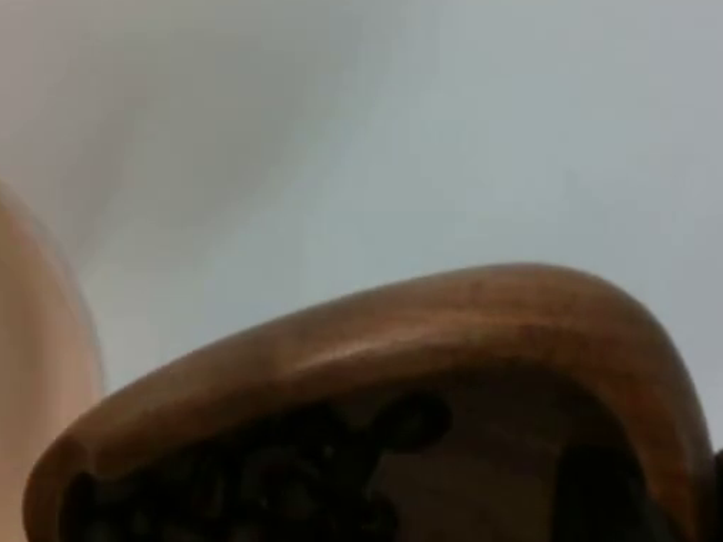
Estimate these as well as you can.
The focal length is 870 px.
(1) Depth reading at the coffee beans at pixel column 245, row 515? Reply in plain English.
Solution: Looks like 11.4 centimetres.
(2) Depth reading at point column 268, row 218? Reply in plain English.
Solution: Looks like 34.8 centimetres.
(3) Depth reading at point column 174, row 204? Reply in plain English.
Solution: Looks like 33.0 centimetres.
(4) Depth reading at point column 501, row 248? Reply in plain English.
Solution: Looks like 39.8 centimetres.
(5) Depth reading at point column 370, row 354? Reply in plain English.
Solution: Looks like 9.4 centimetres.
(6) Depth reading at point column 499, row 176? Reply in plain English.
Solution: Looks like 39.7 centimetres.
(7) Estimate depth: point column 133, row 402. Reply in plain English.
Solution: I'd estimate 10.0 centimetres.
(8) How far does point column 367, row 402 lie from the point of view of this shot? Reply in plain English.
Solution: I'd estimate 11.1 centimetres.
